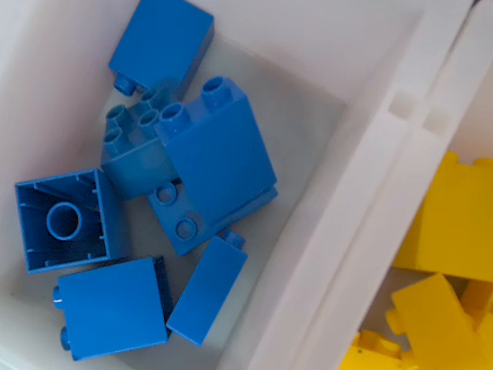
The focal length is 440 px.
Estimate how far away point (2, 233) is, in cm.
17.0
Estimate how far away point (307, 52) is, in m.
0.172
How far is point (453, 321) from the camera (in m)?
0.150
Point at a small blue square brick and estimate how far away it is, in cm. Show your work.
Pixel: (112, 301)
Edges: (105, 267), (122, 351)
Apparent span = √((122 − 105)² + (351 − 267)²) = 86 px
Real span ≈ 3.1 cm
Distance from the camera = focal length × real span / apparent span = 440 × 3.1 / 86 = 15.9 cm
